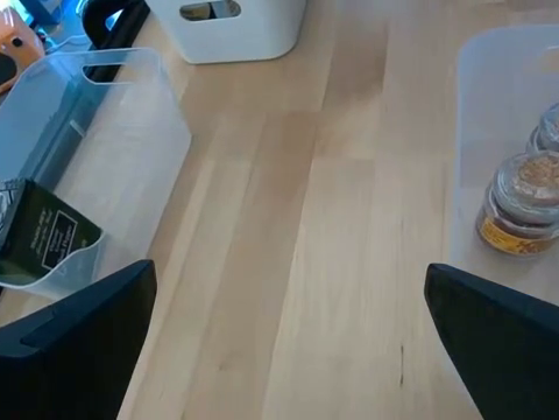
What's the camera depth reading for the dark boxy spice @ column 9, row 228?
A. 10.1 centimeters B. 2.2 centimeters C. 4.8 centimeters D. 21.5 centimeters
D. 21.5 centimeters
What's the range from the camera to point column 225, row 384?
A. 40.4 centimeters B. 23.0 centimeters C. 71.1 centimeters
B. 23.0 centimeters
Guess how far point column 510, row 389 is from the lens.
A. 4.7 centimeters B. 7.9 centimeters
B. 7.9 centimeters
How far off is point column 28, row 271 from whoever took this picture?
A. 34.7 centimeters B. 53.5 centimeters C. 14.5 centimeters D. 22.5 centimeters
D. 22.5 centimeters
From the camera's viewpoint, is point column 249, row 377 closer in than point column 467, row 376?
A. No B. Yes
A. No
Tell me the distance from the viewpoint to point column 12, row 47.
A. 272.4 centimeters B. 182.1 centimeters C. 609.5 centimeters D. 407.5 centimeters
B. 182.1 centimeters
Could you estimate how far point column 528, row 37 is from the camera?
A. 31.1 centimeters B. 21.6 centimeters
B. 21.6 centimeters
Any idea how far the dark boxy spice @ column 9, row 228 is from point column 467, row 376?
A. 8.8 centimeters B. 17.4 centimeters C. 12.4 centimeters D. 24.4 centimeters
D. 24.4 centimeters
